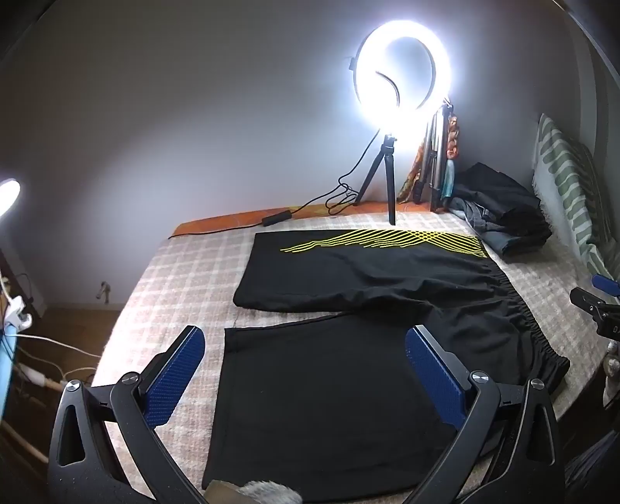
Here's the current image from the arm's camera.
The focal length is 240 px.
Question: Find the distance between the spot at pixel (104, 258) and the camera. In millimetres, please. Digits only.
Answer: 631

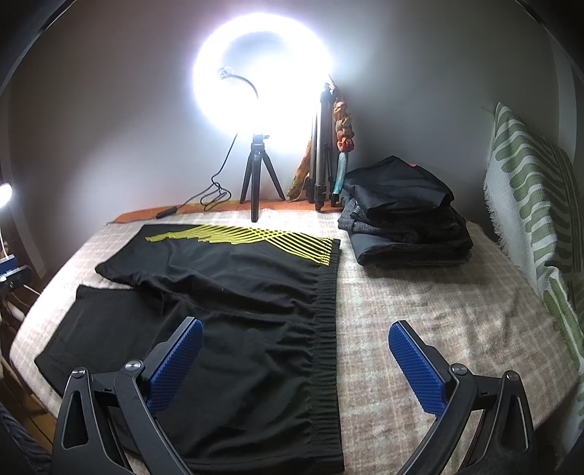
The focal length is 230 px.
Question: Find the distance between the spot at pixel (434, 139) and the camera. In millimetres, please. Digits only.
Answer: 500

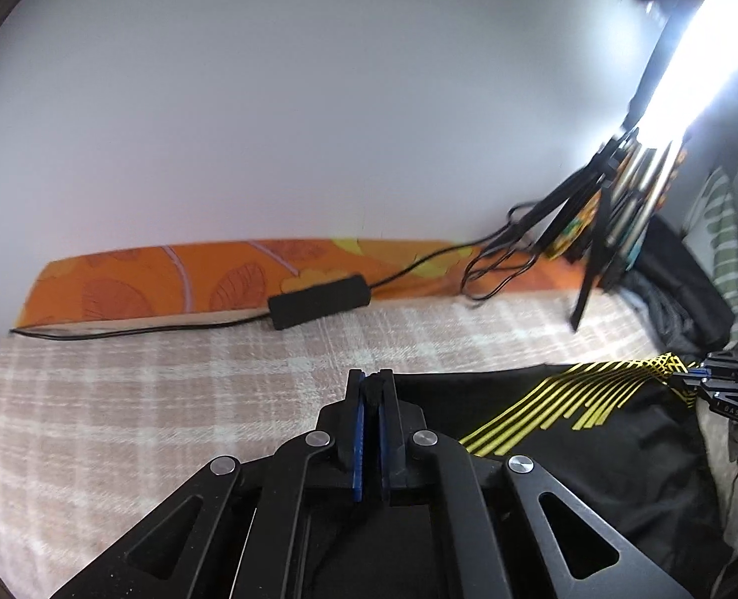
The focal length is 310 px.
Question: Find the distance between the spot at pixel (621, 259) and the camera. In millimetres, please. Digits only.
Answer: 342

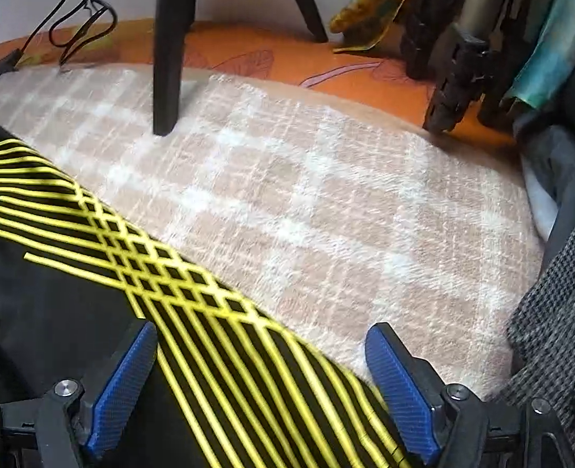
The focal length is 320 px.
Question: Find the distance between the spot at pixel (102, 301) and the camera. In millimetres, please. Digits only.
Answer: 116

